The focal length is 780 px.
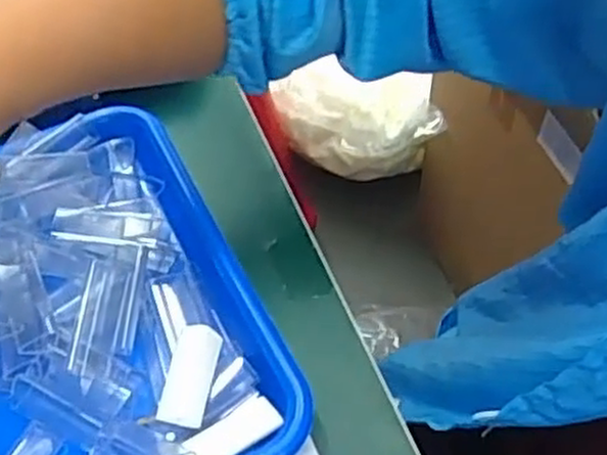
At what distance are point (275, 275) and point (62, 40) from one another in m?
0.17

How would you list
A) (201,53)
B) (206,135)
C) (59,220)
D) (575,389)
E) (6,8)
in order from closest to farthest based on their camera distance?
(575,389), (6,8), (201,53), (59,220), (206,135)

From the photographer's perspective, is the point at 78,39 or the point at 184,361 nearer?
the point at 78,39

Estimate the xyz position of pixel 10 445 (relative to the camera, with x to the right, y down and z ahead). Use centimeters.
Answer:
(-13.9, 10.3, 37.2)

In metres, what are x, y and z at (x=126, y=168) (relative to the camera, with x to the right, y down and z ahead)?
(-0.104, -0.035, 0.454)

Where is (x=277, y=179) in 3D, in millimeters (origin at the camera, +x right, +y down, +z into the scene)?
(-16, -30, 484)

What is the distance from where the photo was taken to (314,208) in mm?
1206

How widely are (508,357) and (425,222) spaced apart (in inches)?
33.10

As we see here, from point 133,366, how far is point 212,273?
0.206 ft

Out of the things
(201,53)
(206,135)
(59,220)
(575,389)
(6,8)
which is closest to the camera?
(575,389)

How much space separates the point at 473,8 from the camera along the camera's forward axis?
31.8 cm

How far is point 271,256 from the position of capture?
0.44 m

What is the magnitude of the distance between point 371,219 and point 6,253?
0.82 metres

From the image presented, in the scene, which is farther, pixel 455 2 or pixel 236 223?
pixel 236 223

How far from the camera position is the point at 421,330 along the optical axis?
107.5 cm

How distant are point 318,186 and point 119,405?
0.85 meters

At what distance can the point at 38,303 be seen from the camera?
1.343ft

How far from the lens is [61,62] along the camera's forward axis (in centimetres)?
33.3

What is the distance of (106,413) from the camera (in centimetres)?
37.4

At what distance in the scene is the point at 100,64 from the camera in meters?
0.34

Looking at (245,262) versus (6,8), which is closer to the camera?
(6,8)

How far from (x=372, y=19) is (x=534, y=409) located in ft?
0.63

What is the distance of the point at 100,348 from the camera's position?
0.39 meters
